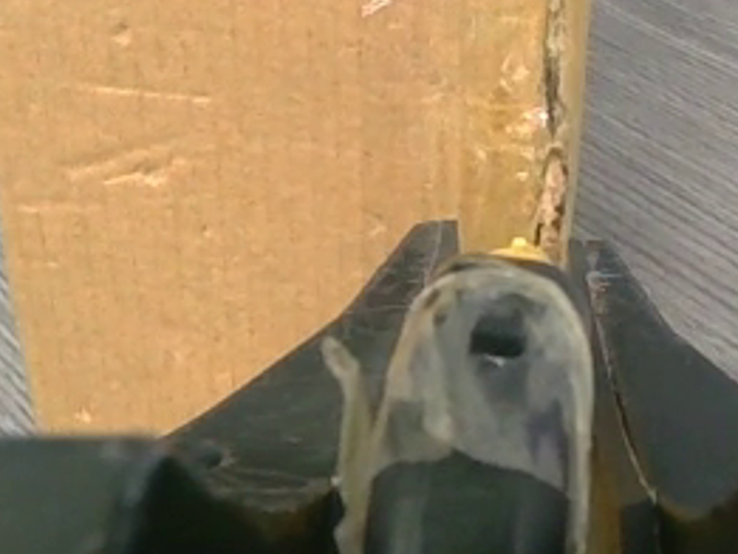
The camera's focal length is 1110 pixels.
Prompt: Please tell me whether the spot at (139, 142) or the spot at (705, 238) is farther from the camera.
Response: spot at (705, 238)

Prompt: How far away from the viewer does the spot at (436, 145) sit in metres? Number only.
Response: 0.159

Prompt: How far does the spot at (592, 176) lie from the point of view of this shot in metres? Number only.
Response: 0.264

Prompt: Report the depth value at the spot at (205, 120). Give it in metres. Number only.
Response: 0.169

Prompt: If you stretched a string from the spot at (705, 238) straight to the spot at (284, 329), how long would it be in metres? Number only.
Response: 0.111

